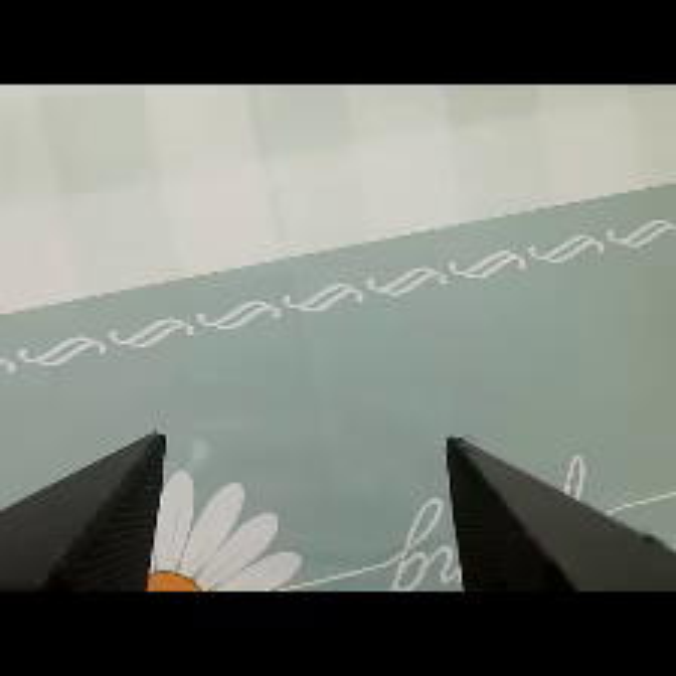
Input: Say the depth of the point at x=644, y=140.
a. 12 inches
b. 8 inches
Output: a.
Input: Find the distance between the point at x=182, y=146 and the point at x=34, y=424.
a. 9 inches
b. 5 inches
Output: b.
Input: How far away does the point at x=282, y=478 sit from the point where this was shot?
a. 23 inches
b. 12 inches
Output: b.
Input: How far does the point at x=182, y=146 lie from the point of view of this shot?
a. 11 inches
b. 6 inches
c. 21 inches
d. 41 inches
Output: a.
